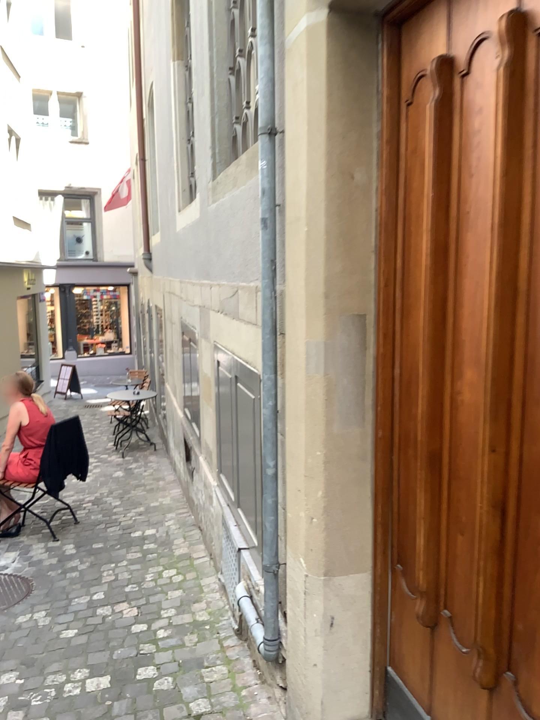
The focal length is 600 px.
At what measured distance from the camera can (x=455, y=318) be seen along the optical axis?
4.71ft

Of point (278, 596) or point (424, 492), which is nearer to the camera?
point (424, 492)

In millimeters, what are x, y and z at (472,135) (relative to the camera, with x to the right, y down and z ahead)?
(450, -498, 1344)

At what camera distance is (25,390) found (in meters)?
4.62

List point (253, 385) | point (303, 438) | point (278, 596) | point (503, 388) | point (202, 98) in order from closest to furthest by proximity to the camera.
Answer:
1. point (503, 388)
2. point (303, 438)
3. point (278, 596)
4. point (253, 385)
5. point (202, 98)

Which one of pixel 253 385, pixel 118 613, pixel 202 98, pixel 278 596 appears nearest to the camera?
pixel 278 596

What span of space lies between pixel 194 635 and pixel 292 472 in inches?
55.6

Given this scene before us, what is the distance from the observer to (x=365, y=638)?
6.24ft

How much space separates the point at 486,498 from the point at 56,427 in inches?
155

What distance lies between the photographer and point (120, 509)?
4898 millimetres

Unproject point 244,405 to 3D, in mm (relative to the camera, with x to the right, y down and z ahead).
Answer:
(-116, 207, 2635)

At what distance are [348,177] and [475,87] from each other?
0.44 meters

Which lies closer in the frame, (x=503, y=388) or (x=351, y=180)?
(x=503, y=388)

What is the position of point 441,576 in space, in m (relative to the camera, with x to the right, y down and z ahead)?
(0.44, 0.56, 1.55)

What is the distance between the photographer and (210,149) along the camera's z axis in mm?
3434

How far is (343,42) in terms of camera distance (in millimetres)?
1629

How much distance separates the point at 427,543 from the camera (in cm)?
160

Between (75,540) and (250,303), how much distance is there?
110 inches

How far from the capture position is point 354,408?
179 centimetres

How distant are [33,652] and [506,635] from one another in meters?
2.34

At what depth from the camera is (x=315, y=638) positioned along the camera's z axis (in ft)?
6.10

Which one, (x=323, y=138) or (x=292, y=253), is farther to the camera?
(x=292, y=253)

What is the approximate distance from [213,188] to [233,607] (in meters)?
2.17
